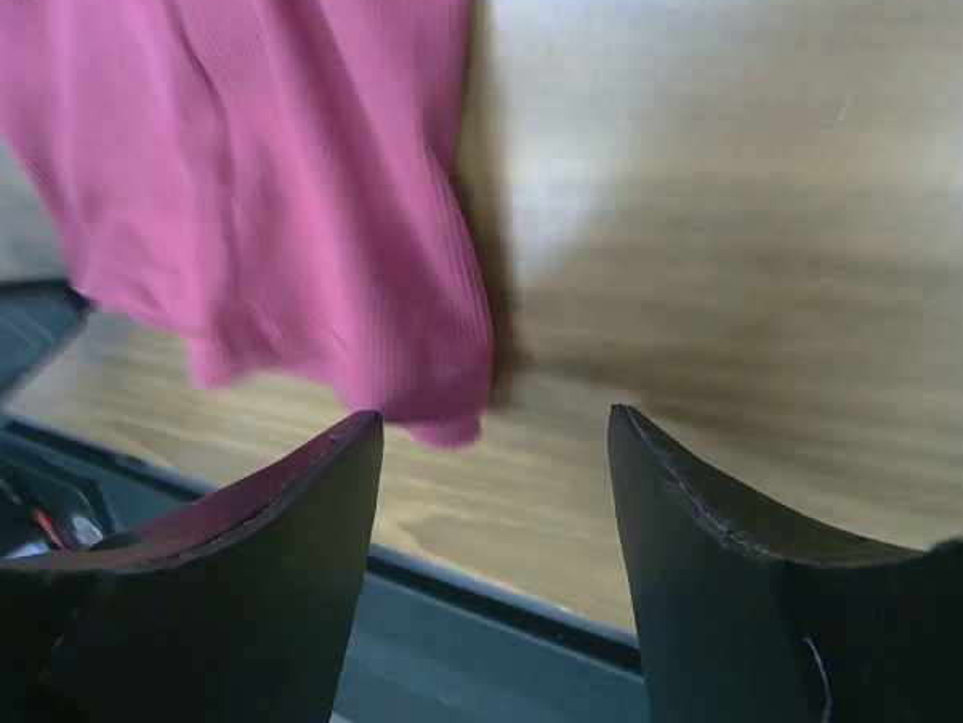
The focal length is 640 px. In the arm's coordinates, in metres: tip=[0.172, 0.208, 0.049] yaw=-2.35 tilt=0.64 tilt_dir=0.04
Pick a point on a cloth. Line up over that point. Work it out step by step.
Cloth: at (229, 122)
Where the gripper would land: (543, 376)
Gap right in the picture ≈ -0.082 m
Gap up in the picture ≈ 0.063 m
Picture right, in the arm's axes = (cos(yaw), sin(yaw)) = (cos(-2.35), sin(-2.35)) = (-0.703, -0.711)
Picture up, in the arm's axes = (-sin(yaw), cos(yaw)) = (0.711, -0.703)
Move = gap right * picture right + gap up * picture up = -0.082 * (-0.703, -0.711) + 0.063 * (0.711, -0.703) = (0.102, 0.014) m
Target = tip + move = (0.172, 0.208) + (0.102, 0.014) = (0.274, 0.222) m
Length of the move = sqrt(0.102^2 + 0.014^2) = 0.103 m
Lined up to begin with (within 0.02 m)? 0.103 >= 0.02, so no
